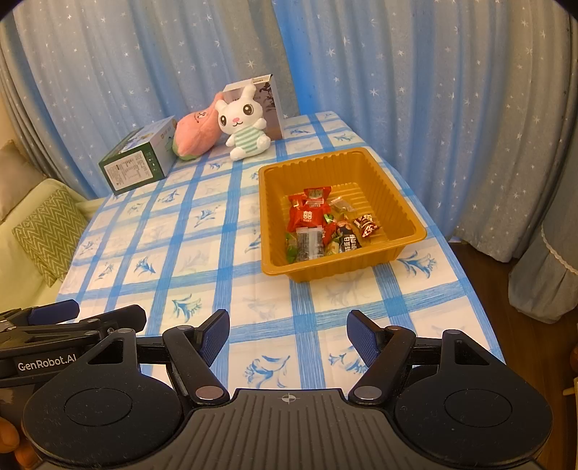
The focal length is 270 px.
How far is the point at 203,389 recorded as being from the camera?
0.057 m

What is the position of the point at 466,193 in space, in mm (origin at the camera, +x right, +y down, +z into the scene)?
(805, -258, 1013)

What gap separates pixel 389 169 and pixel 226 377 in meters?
0.506

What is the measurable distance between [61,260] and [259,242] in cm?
123.2

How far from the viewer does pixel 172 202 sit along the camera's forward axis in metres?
0.616

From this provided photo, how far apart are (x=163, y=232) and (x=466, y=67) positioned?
106.9cm

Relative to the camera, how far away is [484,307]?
3.351 feet

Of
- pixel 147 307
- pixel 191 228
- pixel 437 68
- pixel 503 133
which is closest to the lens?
pixel 147 307

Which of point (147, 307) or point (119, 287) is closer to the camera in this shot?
point (147, 307)

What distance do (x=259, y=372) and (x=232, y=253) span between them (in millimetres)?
215

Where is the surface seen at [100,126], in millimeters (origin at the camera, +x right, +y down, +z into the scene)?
(-924, -611, 1001)

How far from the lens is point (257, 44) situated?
0.673 m

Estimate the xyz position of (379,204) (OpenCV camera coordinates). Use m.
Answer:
(0.155, -0.077, 0.435)

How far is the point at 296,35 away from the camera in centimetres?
69.5

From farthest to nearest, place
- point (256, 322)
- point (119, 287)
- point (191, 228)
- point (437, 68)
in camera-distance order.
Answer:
point (437, 68) > point (191, 228) > point (119, 287) > point (256, 322)

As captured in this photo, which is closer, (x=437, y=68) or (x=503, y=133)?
(x=437, y=68)

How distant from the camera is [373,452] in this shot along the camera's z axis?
0.038m

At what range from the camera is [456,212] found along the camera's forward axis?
1.103m

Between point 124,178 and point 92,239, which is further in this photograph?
point 124,178

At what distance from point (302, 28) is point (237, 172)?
1.860 ft

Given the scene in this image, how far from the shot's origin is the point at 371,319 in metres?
0.326

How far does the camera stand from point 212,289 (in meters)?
0.410

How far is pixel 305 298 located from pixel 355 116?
0.751 meters
